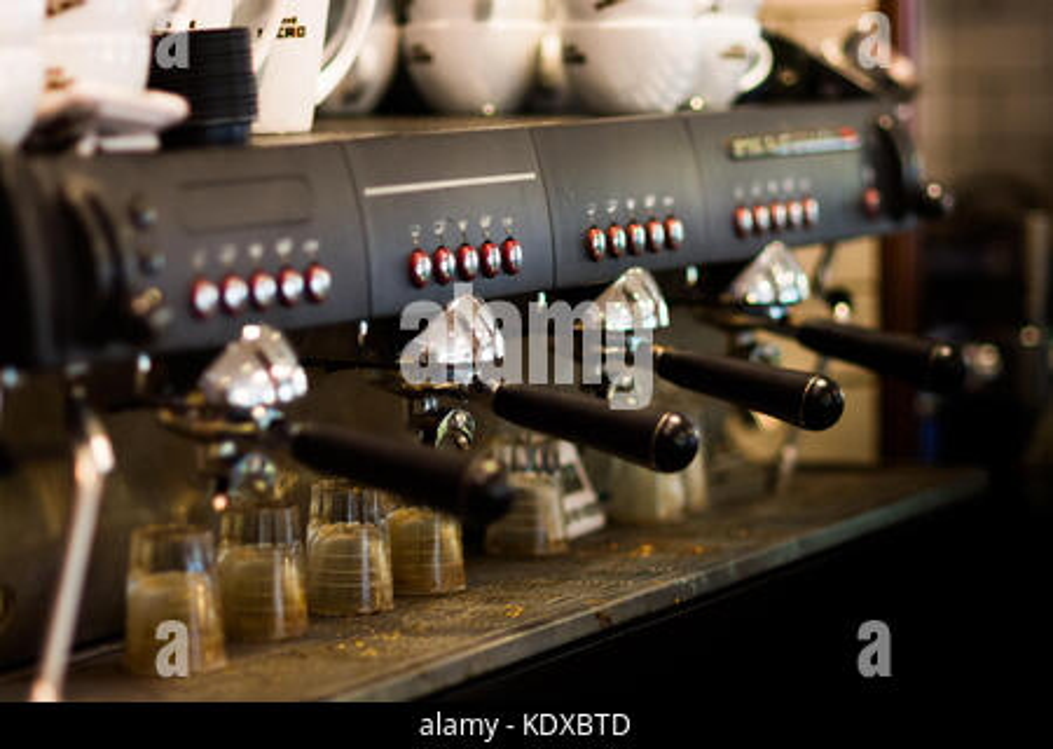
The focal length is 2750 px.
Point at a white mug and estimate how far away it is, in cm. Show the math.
Location: (632, 64)
Edges: (565, 59), (698, 66)
Size in pixels = sqrt((698 - 565)^2 + (66 - 59)^2) = 133 px
True size ≈ 9.2 cm
Distance = focal length * true size / size in pixels = 2750 * 9.2 / 133 = 190.2 cm
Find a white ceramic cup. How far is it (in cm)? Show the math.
Location: (473, 64)
Edges: (408, 64), (537, 64)
Size in pixels = 537 - 408 = 129 px
True size ≈ 9.0 cm
Distance = focal length * true size / size in pixels = 2750 * 9.0 / 129 = 191.9 cm
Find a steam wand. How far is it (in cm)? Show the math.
Location: (76, 541)
Edges: (50, 701), (83, 389)
Size in pixels = sqrt((83 - 50)^2 + (701 - 389)^2) = 314 px
True size ≈ 16.5 cm
Distance = focal length * true size / size in pixels = 2750 * 16.5 / 314 = 144.5 cm
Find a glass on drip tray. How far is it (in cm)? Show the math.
Location: (171, 602)
Edges: (169, 525), (174, 675)
Size in pixels = sqrt((174 - 169)^2 + (675 - 525)^2) = 150 px
True size ≈ 8.5 cm
Distance = focal length * true size / size in pixels = 2750 * 8.5 / 150 = 155.8 cm
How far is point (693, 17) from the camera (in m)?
1.899
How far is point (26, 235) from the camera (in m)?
1.381
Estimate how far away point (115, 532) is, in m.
1.604
